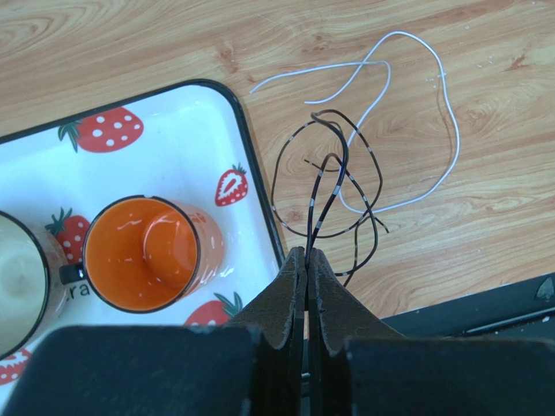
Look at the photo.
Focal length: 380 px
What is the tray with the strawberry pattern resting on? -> The tray is resting on a wooden surface.
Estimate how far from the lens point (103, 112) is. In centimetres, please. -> About 37.5 cm from the camera.
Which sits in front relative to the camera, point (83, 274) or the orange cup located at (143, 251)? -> Closer: point (83, 274)
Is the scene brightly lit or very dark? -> Brightly lit
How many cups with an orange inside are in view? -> There is one cup with an orange inside.
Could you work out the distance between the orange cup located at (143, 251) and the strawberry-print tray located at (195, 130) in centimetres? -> Approximately 12.6 cm.
